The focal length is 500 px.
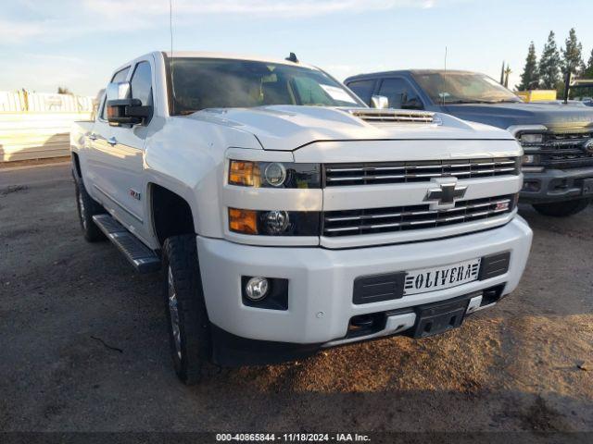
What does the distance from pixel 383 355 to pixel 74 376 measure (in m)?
1.84

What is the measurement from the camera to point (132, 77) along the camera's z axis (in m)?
4.20

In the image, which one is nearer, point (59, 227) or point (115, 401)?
point (115, 401)

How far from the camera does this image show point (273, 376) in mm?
2867

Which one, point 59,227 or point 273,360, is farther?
point 59,227

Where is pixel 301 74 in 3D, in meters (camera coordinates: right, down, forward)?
(0.04, -1.21, 4.10)

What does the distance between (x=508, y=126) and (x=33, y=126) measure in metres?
15.2

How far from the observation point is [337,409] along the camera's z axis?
8.39ft

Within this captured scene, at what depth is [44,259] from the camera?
5.12 m

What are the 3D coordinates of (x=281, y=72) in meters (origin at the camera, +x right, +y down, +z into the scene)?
(-0.12, -1.18, 3.94)

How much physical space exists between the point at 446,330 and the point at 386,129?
41.8 inches

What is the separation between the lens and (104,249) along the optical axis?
545cm

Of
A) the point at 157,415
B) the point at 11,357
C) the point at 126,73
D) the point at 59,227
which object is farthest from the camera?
the point at 59,227

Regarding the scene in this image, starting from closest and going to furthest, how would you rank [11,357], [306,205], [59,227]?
[306,205] → [11,357] → [59,227]

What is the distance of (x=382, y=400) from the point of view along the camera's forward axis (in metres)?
2.63

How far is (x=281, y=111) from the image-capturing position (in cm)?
282

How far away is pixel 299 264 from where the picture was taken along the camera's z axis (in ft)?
6.91

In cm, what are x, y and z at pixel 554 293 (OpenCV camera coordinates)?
(212, 59, 409)

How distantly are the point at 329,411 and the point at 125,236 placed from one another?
227cm

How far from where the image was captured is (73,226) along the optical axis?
21.8 ft

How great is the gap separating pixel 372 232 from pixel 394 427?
963 mm

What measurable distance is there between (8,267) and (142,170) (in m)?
2.58

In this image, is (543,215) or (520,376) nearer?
(520,376)
